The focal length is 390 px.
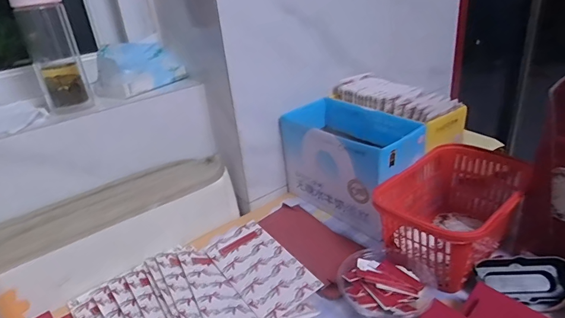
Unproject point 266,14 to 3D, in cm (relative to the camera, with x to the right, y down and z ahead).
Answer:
(-2.6, -23.6, 64.5)

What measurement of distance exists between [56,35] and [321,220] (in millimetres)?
513

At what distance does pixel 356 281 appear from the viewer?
1.626 feet

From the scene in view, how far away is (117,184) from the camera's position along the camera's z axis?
2.124ft

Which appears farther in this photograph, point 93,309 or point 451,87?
point 451,87

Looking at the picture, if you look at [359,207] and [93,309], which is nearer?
[93,309]

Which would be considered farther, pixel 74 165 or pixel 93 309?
pixel 74 165

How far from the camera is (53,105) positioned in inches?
23.85

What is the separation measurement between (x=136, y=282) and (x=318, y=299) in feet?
0.781

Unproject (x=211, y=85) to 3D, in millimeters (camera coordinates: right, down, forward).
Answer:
(-119, -123, 665)

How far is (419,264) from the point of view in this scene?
51.7 cm

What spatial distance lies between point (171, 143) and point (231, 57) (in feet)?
0.635

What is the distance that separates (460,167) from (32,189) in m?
0.660

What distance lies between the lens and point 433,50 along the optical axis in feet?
3.676

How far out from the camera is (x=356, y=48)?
41.33 inches

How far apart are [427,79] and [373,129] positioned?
1.966ft

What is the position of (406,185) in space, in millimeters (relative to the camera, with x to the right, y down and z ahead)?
(185, 40, 591)

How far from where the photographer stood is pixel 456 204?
0.665m

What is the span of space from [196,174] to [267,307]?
0.254 m

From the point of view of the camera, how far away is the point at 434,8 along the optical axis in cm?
103.2

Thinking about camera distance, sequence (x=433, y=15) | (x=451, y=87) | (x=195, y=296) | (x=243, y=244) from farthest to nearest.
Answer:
1. (x=451, y=87)
2. (x=433, y=15)
3. (x=243, y=244)
4. (x=195, y=296)

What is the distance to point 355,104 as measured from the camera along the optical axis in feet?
2.318

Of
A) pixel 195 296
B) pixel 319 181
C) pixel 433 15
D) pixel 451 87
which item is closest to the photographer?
pixel 195 296
